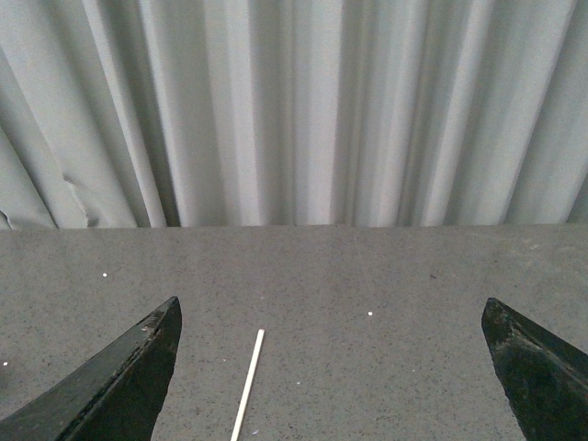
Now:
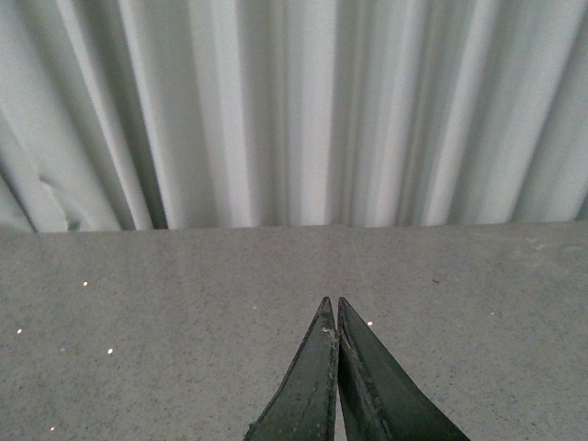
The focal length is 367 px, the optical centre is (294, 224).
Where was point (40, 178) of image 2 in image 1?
[65, 178]
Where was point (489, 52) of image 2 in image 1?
[484, 62]
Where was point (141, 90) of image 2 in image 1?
[160, 96]
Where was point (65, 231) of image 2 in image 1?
[85, 227]
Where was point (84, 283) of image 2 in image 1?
[104, 274]
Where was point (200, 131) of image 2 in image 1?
[213, 135]
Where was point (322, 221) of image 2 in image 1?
[327, 221]
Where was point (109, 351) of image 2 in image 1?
hidden
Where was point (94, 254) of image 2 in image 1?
[112, 248]
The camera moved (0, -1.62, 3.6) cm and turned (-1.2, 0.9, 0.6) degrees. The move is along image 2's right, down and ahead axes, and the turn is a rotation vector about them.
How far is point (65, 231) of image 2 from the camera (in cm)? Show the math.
Same point in image 1: (85, 227)
Lens distortion: small
Without the rotation = (85, 227) rotated by (1.2, -0.9, -0.6) degrees = (77, 222)
Shift in x = 77 - 65 = 12 px
Pixels from centre = 77 - 294 = -217 px
Depth = (focal length · move right - pixels from centre · move ahead) / shift = (367 · 0 - (-217) · 3.6) / 12 = (0 - (-781.2)) / 12 = 781.2 / 12 = 65.1 cm
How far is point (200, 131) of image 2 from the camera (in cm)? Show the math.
Same point in image 1: (213, 135)
Lens distortion: small
Without the rotation = (213, 135) rotated by (1.2, -0.9, -0.6) degrees = (206, 127)
Shift in x = 206 - 200 = 6 px, too small to triangulate
Depth by eye ≈ 61.8 cm
